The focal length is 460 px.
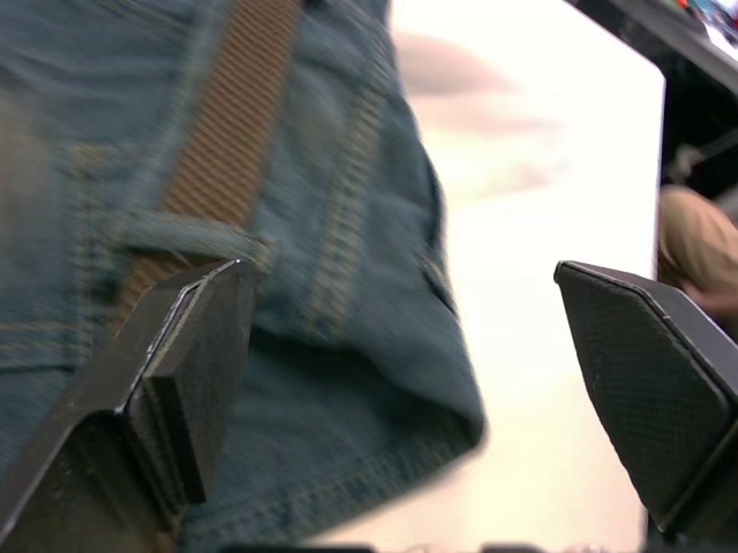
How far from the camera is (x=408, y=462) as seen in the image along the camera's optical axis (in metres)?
0.153

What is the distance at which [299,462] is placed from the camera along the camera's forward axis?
0.447ft

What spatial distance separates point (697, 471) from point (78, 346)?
5.67 inches

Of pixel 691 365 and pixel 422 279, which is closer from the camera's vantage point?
pixel 691 365

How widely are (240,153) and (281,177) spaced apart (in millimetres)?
17

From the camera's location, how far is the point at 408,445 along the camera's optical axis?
155mm

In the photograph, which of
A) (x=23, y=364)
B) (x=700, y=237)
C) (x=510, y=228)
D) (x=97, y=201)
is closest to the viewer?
(x=23, y=364)

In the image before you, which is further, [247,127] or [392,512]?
[247,127]

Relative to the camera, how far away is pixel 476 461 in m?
0.166

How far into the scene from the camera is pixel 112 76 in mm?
192

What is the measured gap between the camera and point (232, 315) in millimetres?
85

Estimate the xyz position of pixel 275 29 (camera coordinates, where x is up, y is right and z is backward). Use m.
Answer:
(0.120, -0.046, -0.222)

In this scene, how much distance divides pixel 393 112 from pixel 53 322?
6.55 inches

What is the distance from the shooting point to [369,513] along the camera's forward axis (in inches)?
5.63

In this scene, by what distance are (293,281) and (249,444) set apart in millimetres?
50

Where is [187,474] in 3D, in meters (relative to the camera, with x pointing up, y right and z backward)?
(-0.030, -0.027, -0.067)

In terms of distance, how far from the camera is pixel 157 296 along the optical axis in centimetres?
7.2

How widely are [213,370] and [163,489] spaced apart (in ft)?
0.060

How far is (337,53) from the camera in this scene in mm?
224

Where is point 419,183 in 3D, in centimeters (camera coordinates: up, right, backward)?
(4.2, 2.4, -21.2)

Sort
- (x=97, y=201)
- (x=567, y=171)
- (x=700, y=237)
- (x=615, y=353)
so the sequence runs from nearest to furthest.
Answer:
1. (x=615, y=353)
2. (x=97, y=201)
3. (x=567, y=171)
4. (x=700, y=237)

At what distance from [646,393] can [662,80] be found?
0.651 m

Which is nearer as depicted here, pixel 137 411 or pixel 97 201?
pixel 137 411
